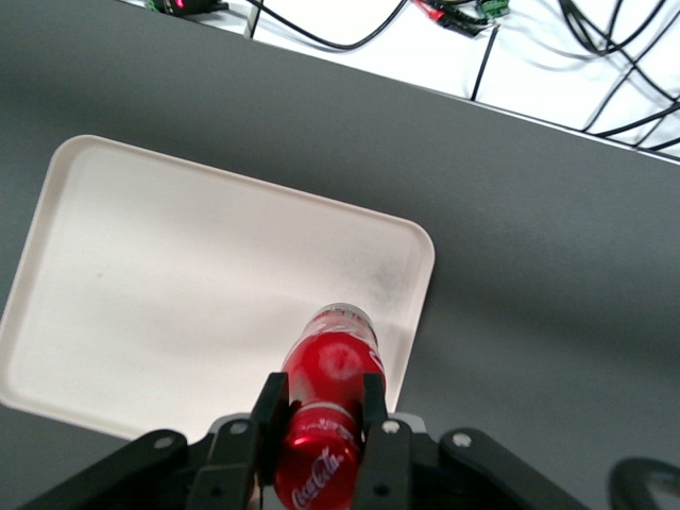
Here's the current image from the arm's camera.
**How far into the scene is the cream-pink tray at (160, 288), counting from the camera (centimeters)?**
I'd say 39.4 cm.

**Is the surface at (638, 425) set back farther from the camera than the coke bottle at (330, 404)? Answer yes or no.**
Yes

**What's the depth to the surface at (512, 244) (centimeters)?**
40.3 cm from the camera.

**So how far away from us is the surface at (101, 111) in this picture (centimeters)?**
I'd say 40.0 cm.

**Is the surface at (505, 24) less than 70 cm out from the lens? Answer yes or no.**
Yes

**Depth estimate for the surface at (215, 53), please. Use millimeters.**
405 mm, roughly.

